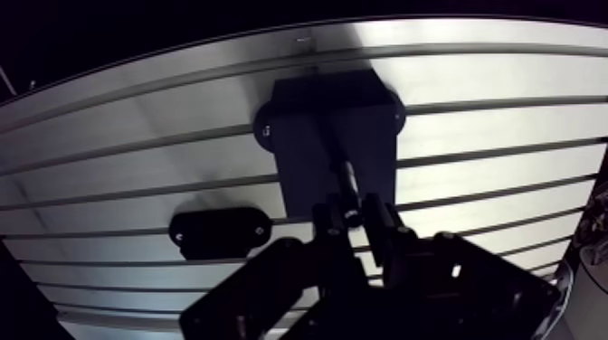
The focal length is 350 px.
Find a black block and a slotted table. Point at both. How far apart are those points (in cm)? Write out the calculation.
Black block: pixel (304, 118), depth ≈ 19.4 cm
Slotted table: pixel (498, 71), depth ≈ 23.9 cm
Gap across the image ≈ 17.0 cm
Depth gap = 23.9 − 19.4 = 4.5 cm
Straight-line distance = √(gap across the image² + depth gap²) = √(17.0² + 4.5²) = 17.6 cm
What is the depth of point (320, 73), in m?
0.247
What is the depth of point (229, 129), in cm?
28.0
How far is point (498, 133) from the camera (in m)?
0.270
